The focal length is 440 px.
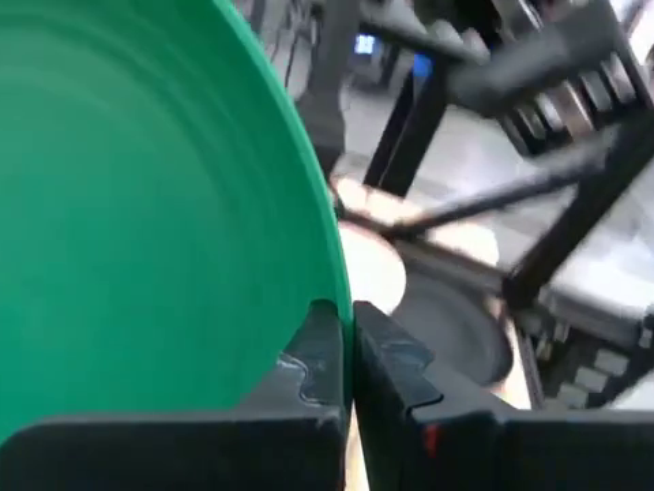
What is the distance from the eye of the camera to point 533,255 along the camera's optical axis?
640 mm

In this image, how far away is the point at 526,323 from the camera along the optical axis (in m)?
0.671

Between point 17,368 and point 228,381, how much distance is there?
0.273 ft

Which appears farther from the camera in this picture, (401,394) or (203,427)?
(401,394)

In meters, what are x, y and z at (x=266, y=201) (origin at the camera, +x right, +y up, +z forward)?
(-0.017, 0.012, 0.122)

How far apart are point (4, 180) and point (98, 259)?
41mm

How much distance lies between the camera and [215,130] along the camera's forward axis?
126 mm

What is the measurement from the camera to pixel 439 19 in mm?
211

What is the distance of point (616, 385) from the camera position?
0.725 metres

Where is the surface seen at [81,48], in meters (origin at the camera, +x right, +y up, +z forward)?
(-0.077, 0.062, 0.135)

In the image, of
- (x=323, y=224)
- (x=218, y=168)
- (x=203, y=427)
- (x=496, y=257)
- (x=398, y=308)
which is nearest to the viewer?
(x=203, y=427)

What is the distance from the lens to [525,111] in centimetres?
20.3

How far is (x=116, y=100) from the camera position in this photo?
0.137m

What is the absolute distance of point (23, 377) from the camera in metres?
0.157

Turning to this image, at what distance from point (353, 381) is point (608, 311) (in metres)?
0.782

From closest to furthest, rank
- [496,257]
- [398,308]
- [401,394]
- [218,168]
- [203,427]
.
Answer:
[203,427] → [401,394] → [218,168] → [398,308] → [496,257]

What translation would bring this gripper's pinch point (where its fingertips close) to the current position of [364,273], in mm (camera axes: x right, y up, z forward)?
(42, -16, 460)

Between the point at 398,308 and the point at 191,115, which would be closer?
the point at 191,115

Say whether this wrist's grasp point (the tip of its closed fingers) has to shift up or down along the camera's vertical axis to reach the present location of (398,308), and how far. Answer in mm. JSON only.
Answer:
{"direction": "down", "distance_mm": 63}

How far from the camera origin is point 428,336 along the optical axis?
559mm

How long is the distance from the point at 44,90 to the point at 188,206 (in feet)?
0.200

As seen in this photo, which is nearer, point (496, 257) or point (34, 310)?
point (34, 310)

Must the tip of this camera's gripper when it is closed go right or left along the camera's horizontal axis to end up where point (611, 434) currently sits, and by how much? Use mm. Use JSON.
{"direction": "right", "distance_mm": 17}

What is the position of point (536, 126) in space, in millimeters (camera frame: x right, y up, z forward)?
(98, 56, 210)

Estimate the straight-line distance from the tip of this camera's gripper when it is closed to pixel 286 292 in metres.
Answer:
0.024

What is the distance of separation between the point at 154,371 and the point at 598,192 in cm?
57.9

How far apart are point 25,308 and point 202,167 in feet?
0.287
